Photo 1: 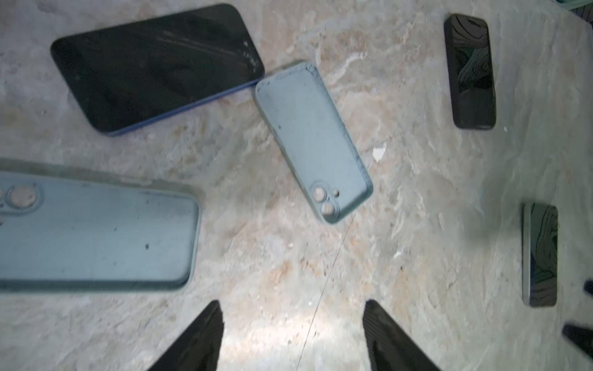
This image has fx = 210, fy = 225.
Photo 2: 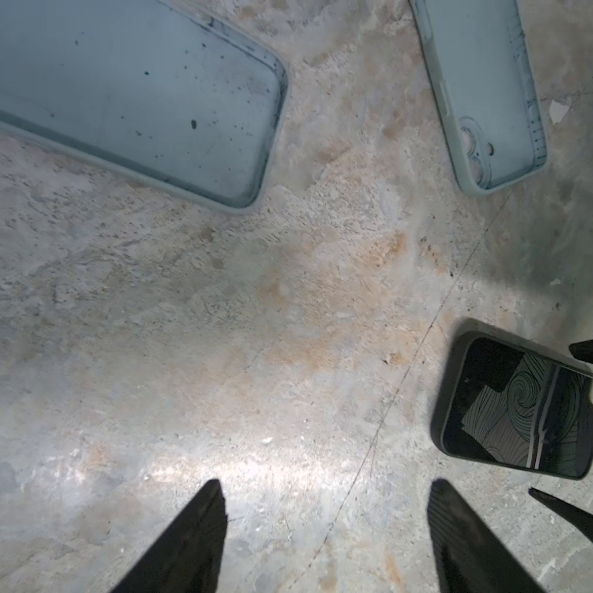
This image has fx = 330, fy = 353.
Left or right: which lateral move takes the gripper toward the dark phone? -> right
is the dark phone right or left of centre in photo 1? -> left
